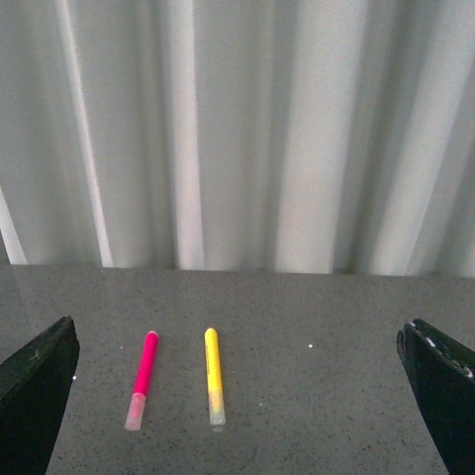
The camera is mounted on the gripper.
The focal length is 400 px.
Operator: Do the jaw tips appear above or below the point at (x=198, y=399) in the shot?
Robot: above
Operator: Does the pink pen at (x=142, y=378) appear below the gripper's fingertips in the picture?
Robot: yes
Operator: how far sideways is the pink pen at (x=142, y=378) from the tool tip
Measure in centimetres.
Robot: left 7.4 cm
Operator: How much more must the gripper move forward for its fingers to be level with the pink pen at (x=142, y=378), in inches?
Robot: ~9.1 in
